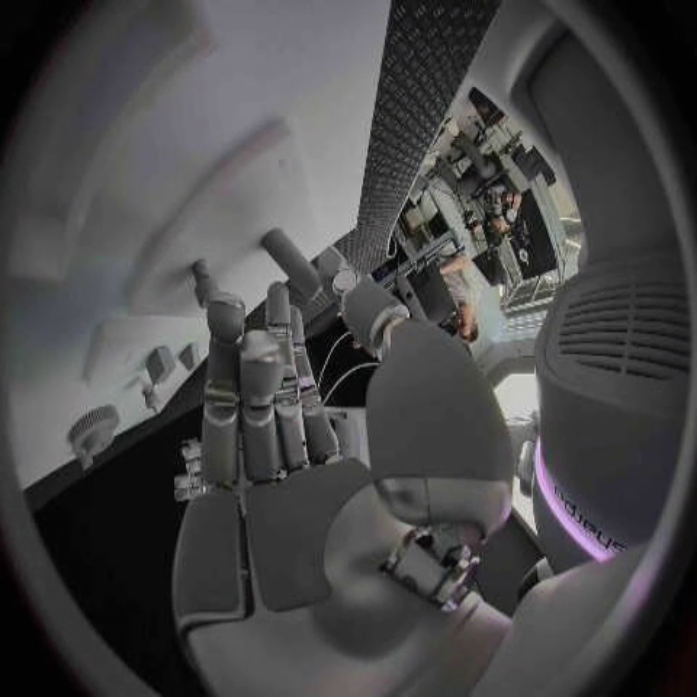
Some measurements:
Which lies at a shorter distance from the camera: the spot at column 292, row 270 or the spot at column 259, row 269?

spot at column 292, row 270

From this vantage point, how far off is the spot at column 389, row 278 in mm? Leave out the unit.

1149

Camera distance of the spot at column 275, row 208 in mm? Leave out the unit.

101

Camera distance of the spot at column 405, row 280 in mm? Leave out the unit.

1173

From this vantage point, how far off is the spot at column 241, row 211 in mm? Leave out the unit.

84

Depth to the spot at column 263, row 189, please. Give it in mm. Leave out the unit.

83

